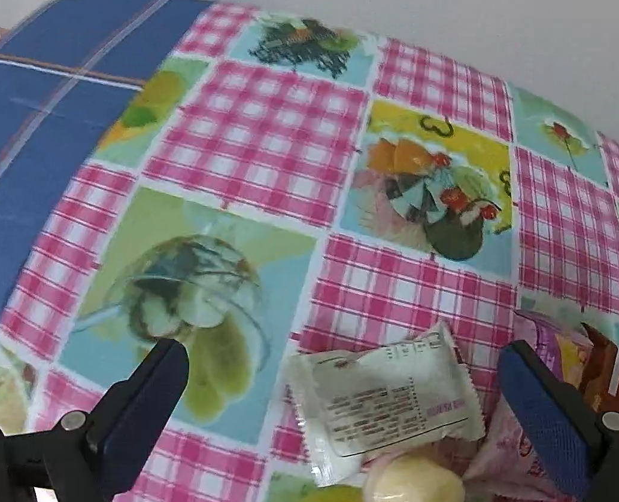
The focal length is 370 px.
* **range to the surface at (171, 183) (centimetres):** 20.8
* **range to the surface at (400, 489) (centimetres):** 12.7
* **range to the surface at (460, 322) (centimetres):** 19.0
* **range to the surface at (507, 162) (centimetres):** 24.2
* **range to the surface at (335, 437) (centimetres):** 14.9
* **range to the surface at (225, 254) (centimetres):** 19.3
